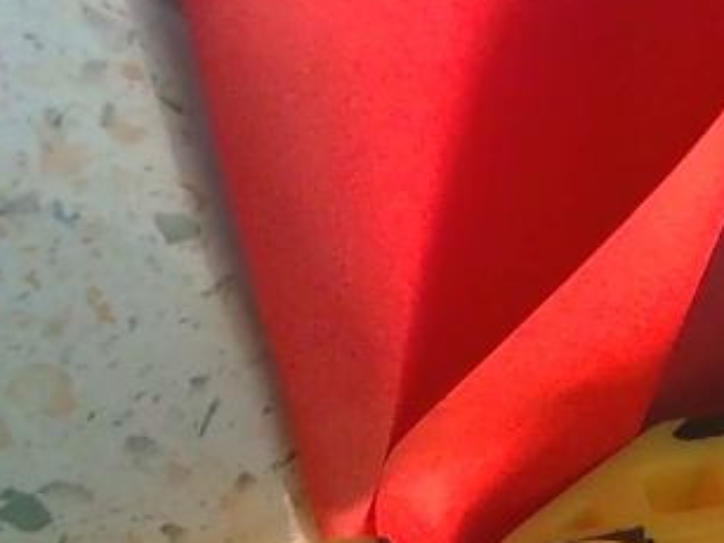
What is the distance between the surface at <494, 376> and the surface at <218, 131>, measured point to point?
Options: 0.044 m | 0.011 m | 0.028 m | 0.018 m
0.044 m
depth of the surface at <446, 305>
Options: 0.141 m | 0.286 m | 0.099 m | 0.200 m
0.099 m
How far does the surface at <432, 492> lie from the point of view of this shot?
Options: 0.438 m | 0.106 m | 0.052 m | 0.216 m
0.106 m
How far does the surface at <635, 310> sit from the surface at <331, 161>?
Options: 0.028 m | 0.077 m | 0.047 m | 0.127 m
0.047 m
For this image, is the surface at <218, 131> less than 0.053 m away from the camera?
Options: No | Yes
No
